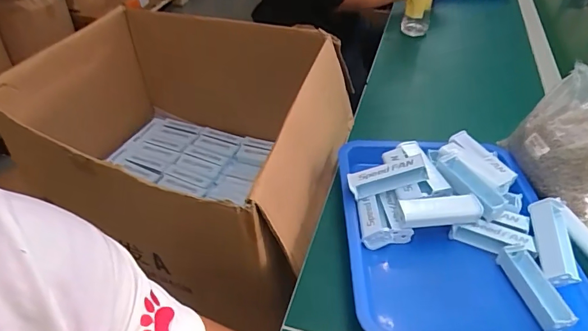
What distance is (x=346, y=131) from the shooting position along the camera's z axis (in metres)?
0.748

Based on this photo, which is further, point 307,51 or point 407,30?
point 407,30

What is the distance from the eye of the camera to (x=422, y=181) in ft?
1.854

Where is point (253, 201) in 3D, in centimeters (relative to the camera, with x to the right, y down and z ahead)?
(-4.2, 3.7, 45.0)

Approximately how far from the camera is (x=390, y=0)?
1.178 meters

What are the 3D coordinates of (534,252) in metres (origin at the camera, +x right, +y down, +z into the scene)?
(0.292, 0.105, 0.526)

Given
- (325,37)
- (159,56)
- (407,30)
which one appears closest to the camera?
(325,37)

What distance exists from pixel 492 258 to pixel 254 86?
21.42 inches

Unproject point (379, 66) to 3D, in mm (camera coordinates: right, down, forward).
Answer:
(193, -225, 984)

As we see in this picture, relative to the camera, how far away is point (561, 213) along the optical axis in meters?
0.533

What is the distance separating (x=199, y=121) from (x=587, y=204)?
0.748m

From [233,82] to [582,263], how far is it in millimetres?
668

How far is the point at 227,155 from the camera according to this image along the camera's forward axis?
3.008 feet

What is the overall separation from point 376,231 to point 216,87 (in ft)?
1.751

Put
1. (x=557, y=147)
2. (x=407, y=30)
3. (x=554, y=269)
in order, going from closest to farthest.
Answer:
(x=554, y=269) → (x=557, y=147) → (x=407, y=30)

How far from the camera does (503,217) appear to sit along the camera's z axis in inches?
22.17

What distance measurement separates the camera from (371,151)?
664 millimetres

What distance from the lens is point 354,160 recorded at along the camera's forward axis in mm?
671

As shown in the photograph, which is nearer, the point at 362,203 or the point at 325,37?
the point at 362,203

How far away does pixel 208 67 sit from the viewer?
899mm

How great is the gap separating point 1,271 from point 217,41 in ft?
2.270

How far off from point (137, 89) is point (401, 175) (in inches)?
25.71

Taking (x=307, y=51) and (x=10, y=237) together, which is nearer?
(x=10, y=237)
